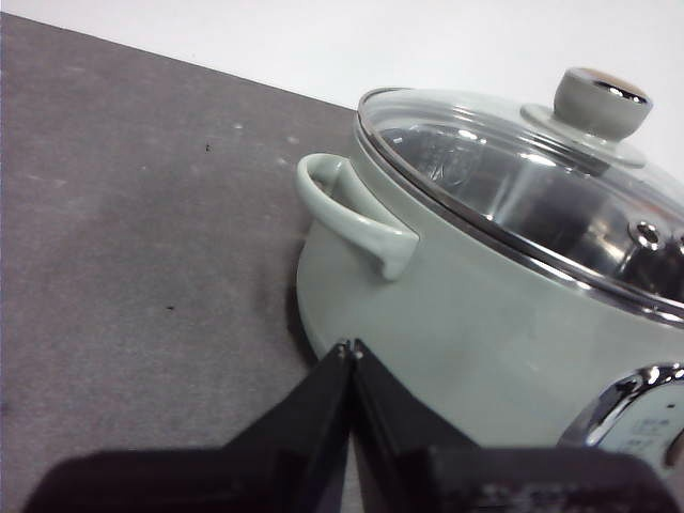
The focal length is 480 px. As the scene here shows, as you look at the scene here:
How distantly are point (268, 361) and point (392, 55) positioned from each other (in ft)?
1.969

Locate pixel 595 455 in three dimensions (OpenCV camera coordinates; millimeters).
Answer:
(28, 23, 56)

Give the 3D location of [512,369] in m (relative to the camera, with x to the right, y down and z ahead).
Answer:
(0.063, 0.043, 0.188)

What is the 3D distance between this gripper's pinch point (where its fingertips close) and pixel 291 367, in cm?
15.2

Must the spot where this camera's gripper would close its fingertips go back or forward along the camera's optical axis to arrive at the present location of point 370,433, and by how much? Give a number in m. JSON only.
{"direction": "back", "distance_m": 0.042}

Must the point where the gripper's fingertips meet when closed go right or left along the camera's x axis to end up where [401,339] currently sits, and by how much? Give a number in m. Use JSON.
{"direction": "right", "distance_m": 0.022}

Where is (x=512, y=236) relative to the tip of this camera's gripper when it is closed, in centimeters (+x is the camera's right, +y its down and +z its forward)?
(5.8, -3.4, 4.2)

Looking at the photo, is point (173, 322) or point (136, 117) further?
point (136, 117)

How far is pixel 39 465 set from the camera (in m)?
0.193

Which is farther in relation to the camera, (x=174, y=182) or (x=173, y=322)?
(x=174, y=182)

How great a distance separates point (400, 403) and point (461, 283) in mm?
100

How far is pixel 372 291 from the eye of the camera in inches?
8.36

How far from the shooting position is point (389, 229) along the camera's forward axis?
19.2 cm

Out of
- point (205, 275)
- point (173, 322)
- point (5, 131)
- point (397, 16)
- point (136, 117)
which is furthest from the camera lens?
point (397, 16)

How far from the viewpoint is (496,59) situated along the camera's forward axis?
0.761 metres

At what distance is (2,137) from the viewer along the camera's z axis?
0.379 meters

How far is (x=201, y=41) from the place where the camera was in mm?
690

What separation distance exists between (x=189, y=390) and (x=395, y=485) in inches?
7.68

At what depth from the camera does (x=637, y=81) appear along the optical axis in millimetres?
813

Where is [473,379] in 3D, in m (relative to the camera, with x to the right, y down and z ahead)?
(0.050, 0.050, 0.196)

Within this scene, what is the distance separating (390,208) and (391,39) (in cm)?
60.7

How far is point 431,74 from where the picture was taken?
76.1cm

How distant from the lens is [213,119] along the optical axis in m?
0.546

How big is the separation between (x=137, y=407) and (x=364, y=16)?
647 millimetres

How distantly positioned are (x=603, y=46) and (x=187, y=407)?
82.6cm

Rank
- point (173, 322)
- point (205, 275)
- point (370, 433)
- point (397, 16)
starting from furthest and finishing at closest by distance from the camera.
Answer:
point (397, 16) > point (205, 275) > point (173, 322) > point (370, 433)

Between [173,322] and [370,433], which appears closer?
[370,433]
